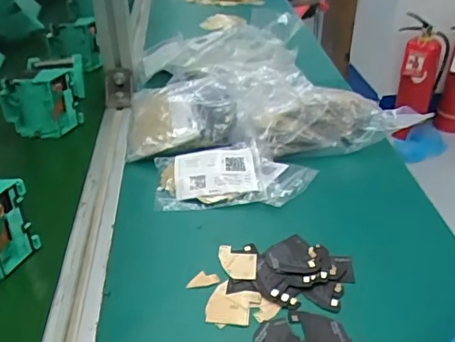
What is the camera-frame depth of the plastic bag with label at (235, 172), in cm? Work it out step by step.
Edge pixels: (159, 179), (317, 172)
Physical size parallel to the image plane: about 15.8 cm
Apparent size = sqrt((317 - 159)^2 + (179 - 172)^2) = 158 px
Focal length: about 490 px
Distance from the camera = focal length * physical size / apparent size = 490 * 15.8 / 158 = 49.0 cm
